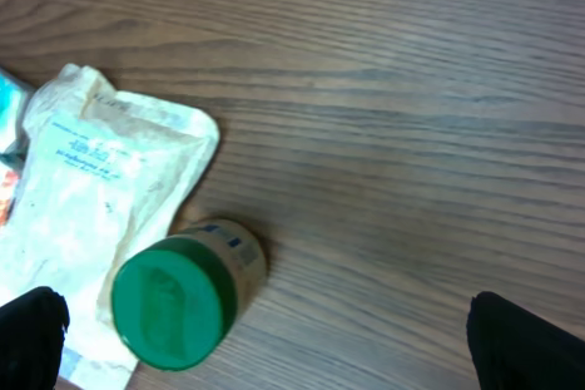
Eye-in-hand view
How far ahead along the tool axis is the green lid at (173,294) from the TCP? Use cm. Answer: About 8.9 cm.
Sideways distance, fingertips to the green lid at (173,294)? Use cm. Answer: Left 5.2 cm.
